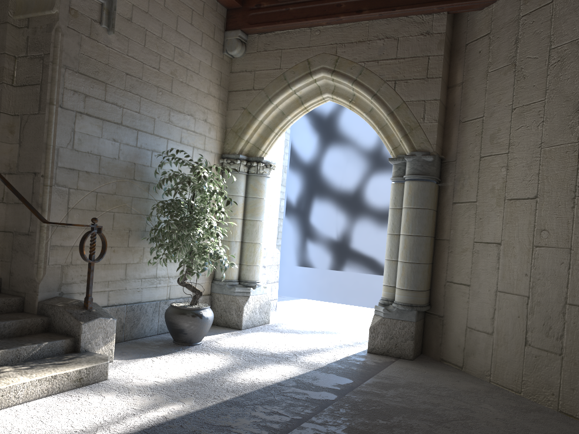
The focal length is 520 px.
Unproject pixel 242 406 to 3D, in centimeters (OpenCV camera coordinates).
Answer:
(-26, 105, 285)

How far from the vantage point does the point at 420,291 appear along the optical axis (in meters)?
4.38

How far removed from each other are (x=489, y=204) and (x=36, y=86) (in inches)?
133

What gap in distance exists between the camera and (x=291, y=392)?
3.17 meters

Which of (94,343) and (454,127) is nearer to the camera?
(94,343)

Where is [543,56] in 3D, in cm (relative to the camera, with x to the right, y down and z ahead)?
(175, -111, 365)

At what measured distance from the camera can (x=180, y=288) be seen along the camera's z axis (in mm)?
4827

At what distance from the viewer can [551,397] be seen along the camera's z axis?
327cm

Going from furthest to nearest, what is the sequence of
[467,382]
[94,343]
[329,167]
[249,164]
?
[329,167], [249,164], [467,382], [94,343]

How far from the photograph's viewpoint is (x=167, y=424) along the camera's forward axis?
2498 mm

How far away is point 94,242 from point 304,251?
3.76 meters

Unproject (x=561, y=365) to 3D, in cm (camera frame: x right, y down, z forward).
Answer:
(171, 93, 322)

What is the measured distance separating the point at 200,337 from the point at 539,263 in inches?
103

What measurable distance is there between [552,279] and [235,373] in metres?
2.18

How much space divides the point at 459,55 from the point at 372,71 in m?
0.75

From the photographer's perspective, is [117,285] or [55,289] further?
[117,285]

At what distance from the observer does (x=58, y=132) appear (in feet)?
11.7

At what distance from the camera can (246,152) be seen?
5356 millimetres

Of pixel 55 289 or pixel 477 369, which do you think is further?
pixel 477 369

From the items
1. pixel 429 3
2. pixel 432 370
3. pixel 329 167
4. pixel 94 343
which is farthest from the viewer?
pixel 329 167

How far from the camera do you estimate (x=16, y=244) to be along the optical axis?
11.8ft

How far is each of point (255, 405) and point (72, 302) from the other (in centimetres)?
148

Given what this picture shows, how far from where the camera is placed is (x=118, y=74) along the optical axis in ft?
13.2
